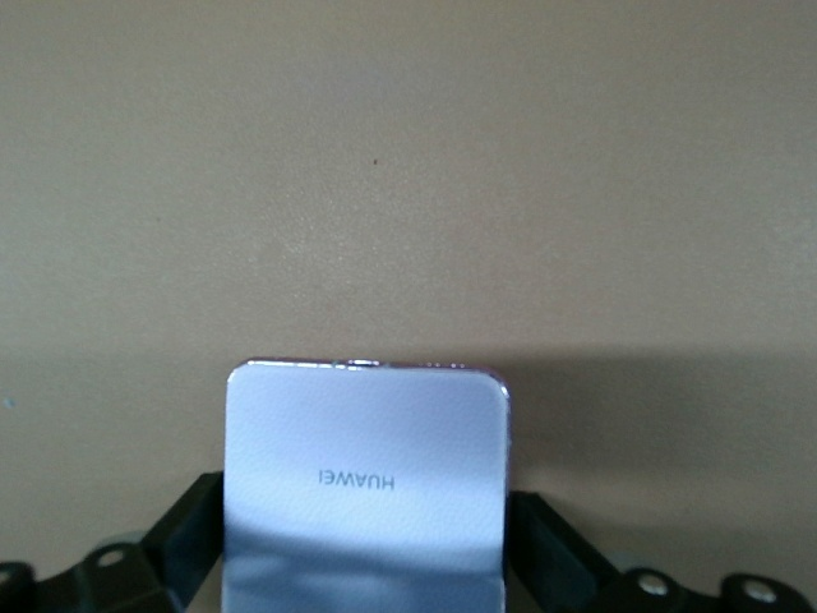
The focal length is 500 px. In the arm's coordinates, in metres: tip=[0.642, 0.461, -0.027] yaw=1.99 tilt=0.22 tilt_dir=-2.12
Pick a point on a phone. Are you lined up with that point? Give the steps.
Phone: pixel (367, 466)
Spot straight below the gripper: (379, 488)
Offset right in the image ≈ 0.004 m
Offset up in the image ≈ 0.017 m
Image right, in the arm's axes = (cos(yaw), sin(yaw)) = (cos(1.99), sin(1.99)) = (-0.407, 0.913)
Image up, in the arm's axes = (-sin(yaw), cos(yaw)) = (-0.913, -0.407)
Move = offset right · image right + offset up · image up = 0.004 · (-0.407, 0.913) + 0.017 · (-0.913, -0.407) = (-0.017, -0.003) m
New position = tip + move = (0.642, 0.461) + (-0.017, -0.003) = (0.625, 0.458) m
Length of the move = √((-0.017)² + (-0.003)²) = 0.017 m
Lined up (within 0.02 m)? 0.017 < 0.02, so yes
